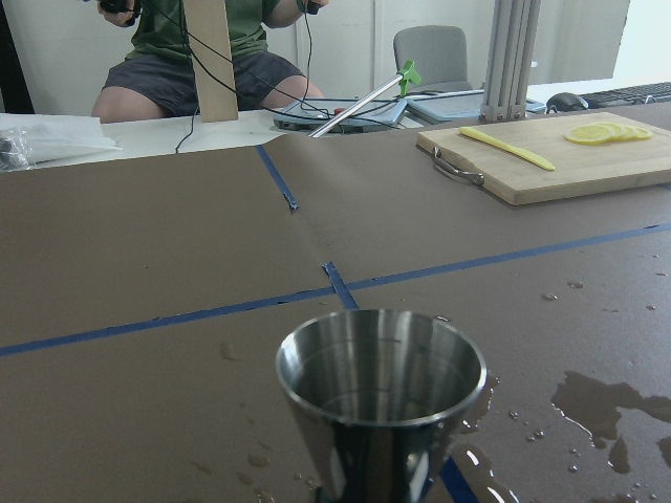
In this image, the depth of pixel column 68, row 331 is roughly 33.6 cm.
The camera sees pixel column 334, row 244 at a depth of 43.6 cm.
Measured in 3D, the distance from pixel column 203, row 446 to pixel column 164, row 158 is 50.7 cm.
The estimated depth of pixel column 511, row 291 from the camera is 36.4 cm.
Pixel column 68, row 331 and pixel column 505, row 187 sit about 41.7 cm from each other.
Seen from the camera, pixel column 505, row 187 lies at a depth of 50.6 cm.
